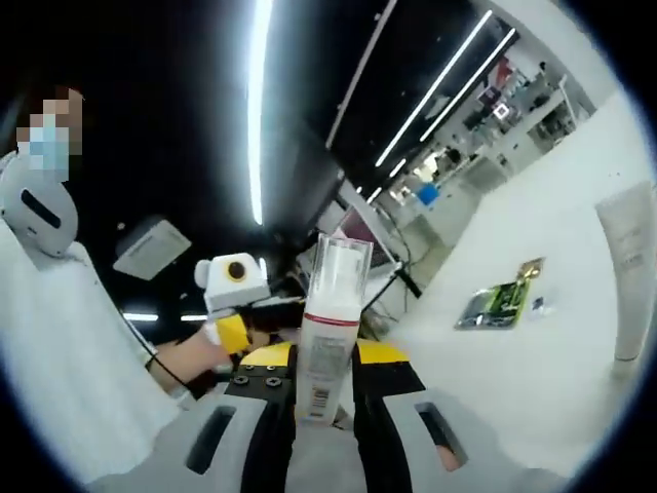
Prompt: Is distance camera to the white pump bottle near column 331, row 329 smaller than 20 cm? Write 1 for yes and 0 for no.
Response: 1

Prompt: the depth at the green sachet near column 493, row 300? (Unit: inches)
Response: Close to 13.1 in.

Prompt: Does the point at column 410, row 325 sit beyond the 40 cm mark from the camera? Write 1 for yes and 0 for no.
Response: 1

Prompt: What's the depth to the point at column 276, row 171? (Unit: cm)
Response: Approximately 83.6 cm.

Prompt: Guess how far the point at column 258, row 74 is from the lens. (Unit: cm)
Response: It's 127.4 cm away.

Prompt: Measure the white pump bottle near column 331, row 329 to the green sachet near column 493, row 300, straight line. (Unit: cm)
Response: It's about 41.9 cm.

